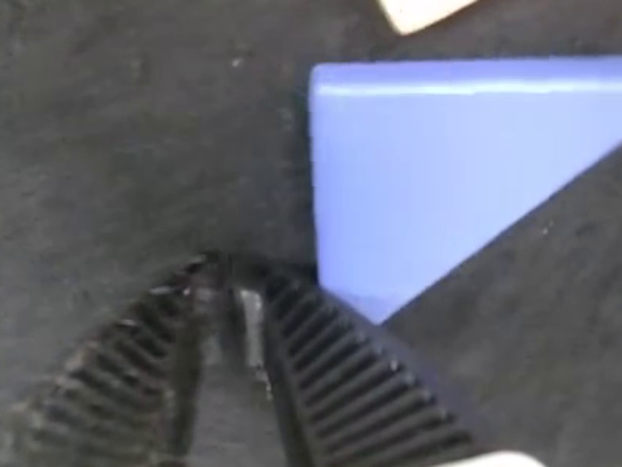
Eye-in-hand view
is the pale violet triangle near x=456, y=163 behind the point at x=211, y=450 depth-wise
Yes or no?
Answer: no
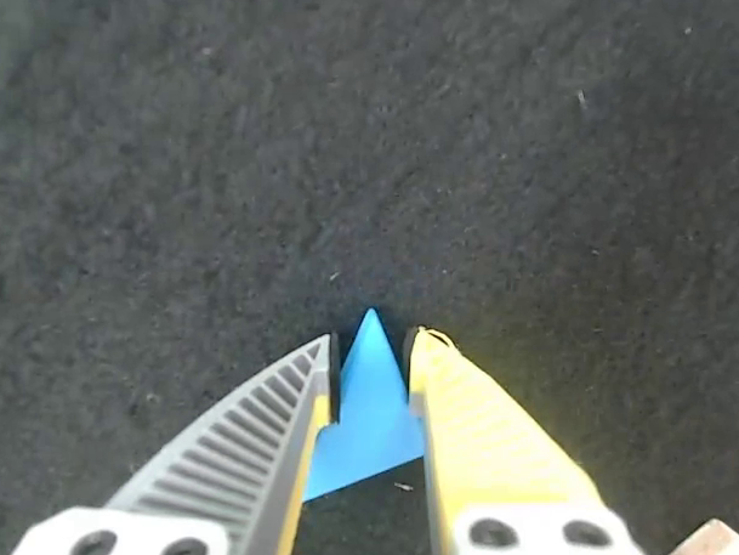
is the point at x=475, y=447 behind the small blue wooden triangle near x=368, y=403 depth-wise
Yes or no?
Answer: no
